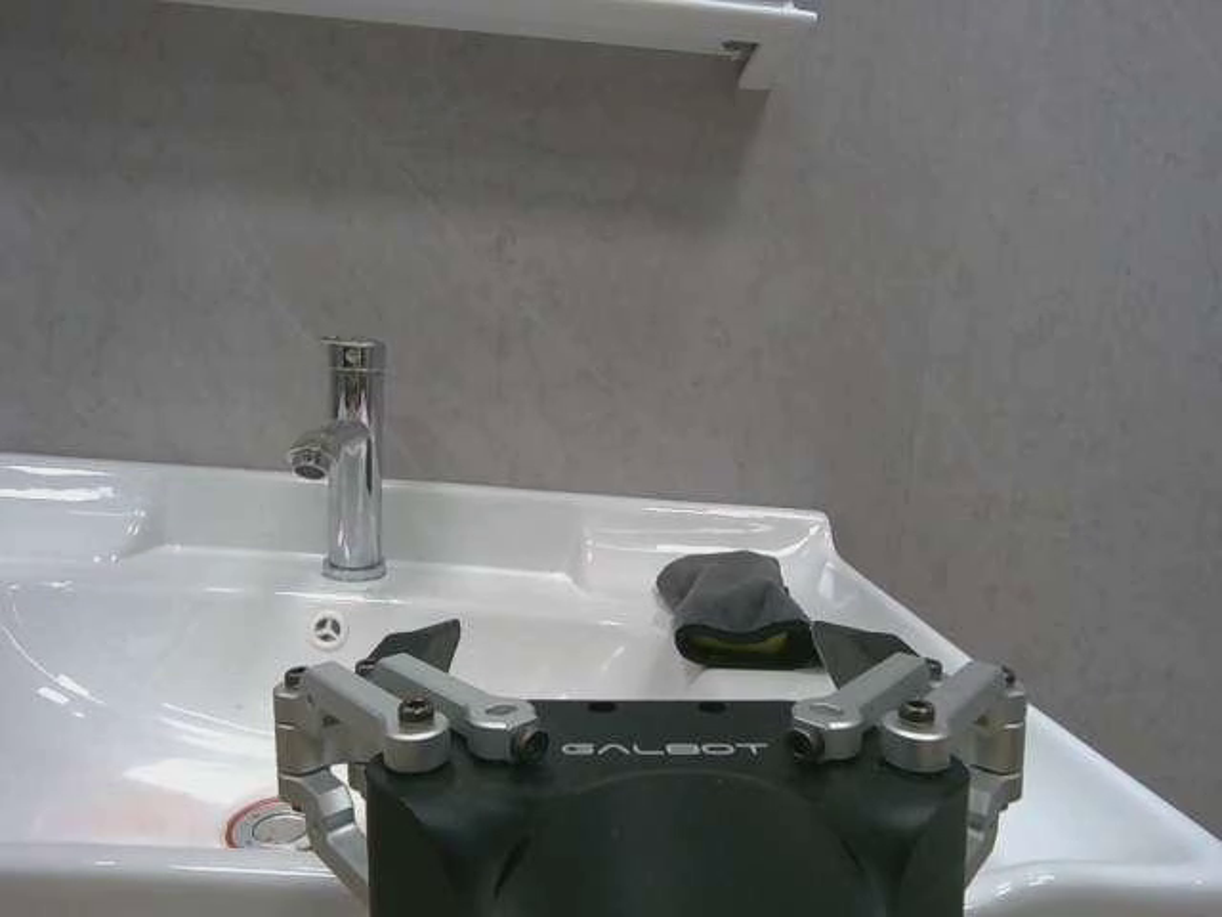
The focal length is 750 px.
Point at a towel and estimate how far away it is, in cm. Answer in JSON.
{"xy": [736, 608], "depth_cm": 48.7}
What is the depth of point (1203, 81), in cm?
65.0
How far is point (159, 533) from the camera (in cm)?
63.3
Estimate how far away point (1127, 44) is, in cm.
64.3
